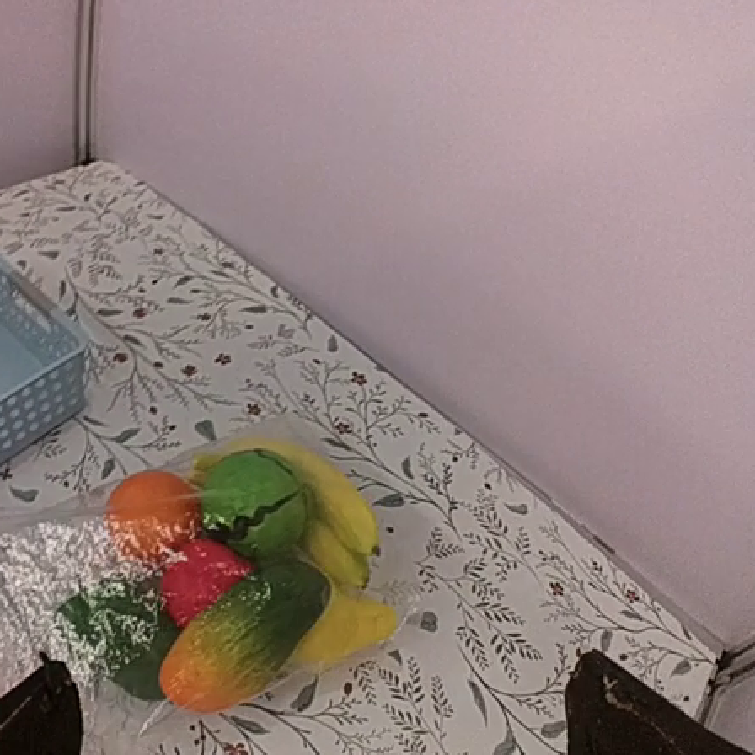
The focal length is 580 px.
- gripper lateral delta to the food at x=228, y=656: 1.9 in left
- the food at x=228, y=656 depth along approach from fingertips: 5.8 in
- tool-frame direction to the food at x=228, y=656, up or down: down
